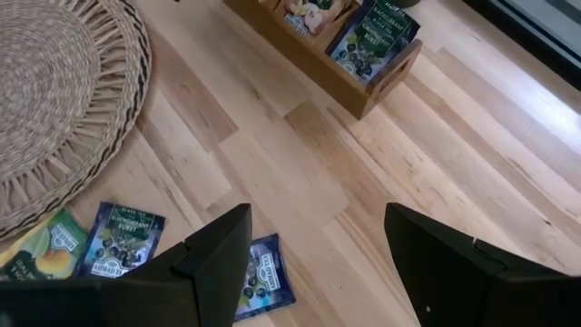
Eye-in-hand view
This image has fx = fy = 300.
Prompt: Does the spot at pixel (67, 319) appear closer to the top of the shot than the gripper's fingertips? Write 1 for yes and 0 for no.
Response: 0.

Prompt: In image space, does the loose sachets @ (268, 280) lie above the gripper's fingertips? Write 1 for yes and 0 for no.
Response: 0.

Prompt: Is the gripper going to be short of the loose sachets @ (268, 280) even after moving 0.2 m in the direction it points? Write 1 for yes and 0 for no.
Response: 0

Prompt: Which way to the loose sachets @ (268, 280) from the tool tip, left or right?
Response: Should be left.

